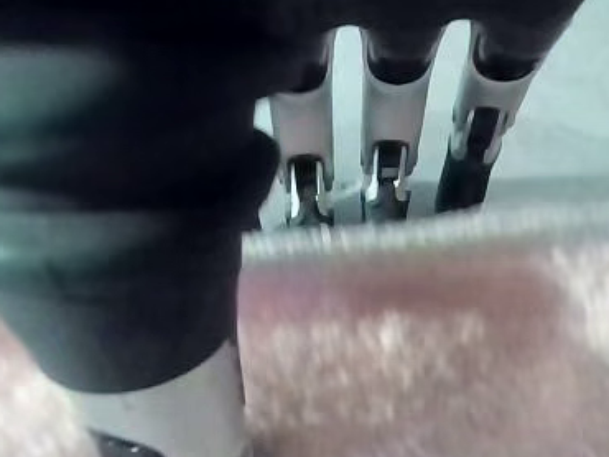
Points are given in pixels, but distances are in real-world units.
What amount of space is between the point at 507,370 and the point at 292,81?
0.322 ft

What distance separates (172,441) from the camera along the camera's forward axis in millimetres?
69

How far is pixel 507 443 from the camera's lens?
0.120m

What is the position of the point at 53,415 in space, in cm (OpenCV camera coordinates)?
(-5.7, 4.2, 10.8)

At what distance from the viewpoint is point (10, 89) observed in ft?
0.156

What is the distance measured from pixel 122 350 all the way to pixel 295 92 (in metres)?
0.079

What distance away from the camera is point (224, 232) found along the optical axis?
62 mm

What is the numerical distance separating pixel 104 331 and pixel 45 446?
0.215 ft

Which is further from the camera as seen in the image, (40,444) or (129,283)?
(40,444)

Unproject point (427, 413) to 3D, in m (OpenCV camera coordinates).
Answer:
(0.030, 0.045, 0.116)

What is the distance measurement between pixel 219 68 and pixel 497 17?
0.048 metres

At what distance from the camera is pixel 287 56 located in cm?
6.0

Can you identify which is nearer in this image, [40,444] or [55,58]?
[55,58]

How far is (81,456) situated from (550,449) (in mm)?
115

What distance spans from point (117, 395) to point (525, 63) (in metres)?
0.101

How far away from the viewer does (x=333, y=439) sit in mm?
109

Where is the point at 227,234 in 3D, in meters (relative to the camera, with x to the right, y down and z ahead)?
(-0.010, 0.001, 0.063)

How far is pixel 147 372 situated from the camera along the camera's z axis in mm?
65

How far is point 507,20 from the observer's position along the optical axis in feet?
0.266

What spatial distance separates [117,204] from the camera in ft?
0.177
